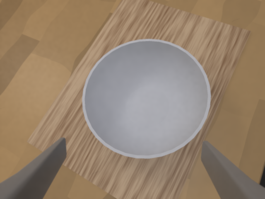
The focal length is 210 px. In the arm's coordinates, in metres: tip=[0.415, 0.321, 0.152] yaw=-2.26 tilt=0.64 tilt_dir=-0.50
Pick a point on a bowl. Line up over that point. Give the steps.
Bowl: at (146, 98)
Where the gripper would land, going straight down: (150, 165)
Offset right in the picture ≈ -0.003 m
Offset up in the picture ≈ 0.084 m
Picture right, in the arm's axes = (cos(yaw), sin(yaw)) = (cos(-2.26), sin(-2.26)) = (-0.636, -0.772)
Picture up, in the arm's axes = (-sin(yaw), cos(yaw)) = (0.772, -0.636)
Move = offset right × picture right + offset up × picture up = -0.003 × (-0.636, -0.772) + 0.084 × (0.772, -0.636) = (0.067, -0.051) m
Target = tip + move = (0.415, 0.321) + (0.067, -0.051) = (0.482, 0.270) m
Length of the move = √(0.067² + (-0.051)²) = 0.084 m
Lined up before moving (within 0.02 m)? 0.084 ≥ 0.02, so no
